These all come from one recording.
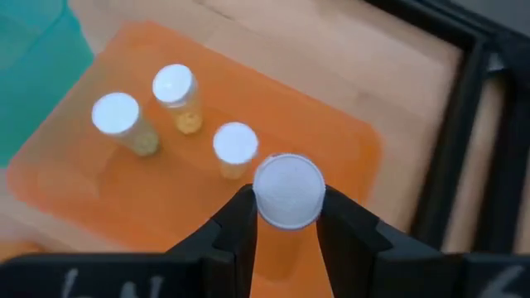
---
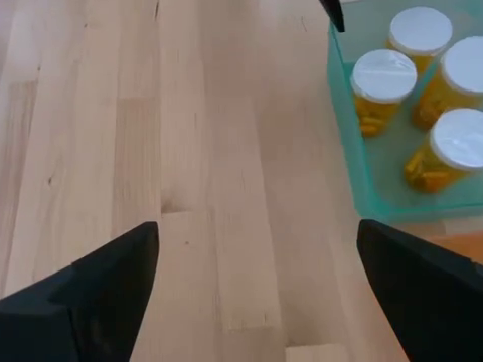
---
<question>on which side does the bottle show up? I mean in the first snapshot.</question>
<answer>left</answer>
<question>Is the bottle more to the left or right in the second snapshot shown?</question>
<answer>right</answer>
